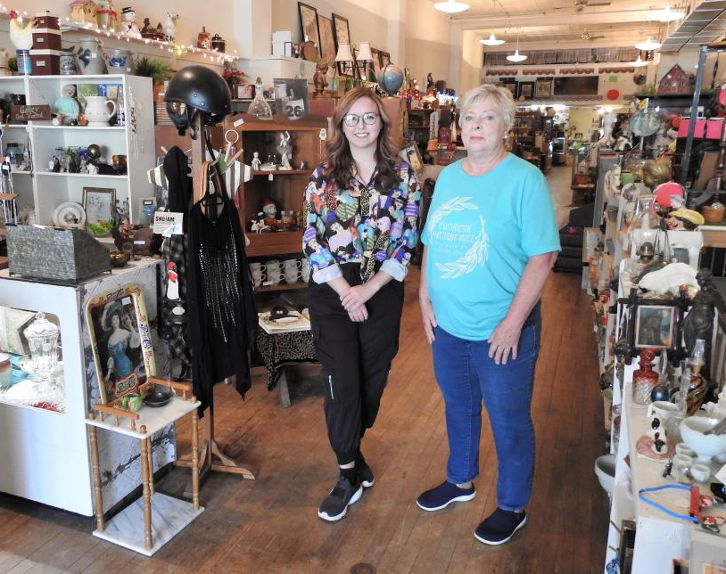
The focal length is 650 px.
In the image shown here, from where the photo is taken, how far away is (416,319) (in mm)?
5442

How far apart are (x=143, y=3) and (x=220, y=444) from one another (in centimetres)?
433

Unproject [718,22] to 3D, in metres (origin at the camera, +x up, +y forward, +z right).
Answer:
(3.32, 8.28, 4.46)

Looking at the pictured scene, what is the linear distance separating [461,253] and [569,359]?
8.67ft

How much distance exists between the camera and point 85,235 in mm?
2222

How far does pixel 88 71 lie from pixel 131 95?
456 millimetres

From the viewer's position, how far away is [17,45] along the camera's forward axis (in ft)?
14.1

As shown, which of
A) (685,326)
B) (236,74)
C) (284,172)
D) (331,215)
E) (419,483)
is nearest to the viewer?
(685,326)

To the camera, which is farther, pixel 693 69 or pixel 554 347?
pixel 693 69

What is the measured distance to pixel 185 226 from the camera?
95.4 inches

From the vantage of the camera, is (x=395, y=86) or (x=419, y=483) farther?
(x=395, y=86)

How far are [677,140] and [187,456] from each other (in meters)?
5.15

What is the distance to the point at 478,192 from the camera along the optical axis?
206 cm

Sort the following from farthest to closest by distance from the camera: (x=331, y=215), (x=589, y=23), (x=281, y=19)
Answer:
(x=589, y=23) → (x=281, y=19) → (x=331, y=215)

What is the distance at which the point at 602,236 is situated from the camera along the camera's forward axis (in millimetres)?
5807

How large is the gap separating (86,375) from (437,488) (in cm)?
142

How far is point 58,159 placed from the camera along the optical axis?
14.7 feet

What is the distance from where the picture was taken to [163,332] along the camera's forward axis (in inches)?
103

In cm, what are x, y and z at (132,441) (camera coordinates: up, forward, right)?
(-62, 261, -92)

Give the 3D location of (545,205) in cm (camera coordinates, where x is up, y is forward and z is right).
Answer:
(25, 201, 56)

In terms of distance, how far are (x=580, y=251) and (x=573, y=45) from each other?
14346mm

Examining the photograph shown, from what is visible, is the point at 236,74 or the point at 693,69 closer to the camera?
the point at 236,74

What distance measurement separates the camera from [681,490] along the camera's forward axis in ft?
4.52
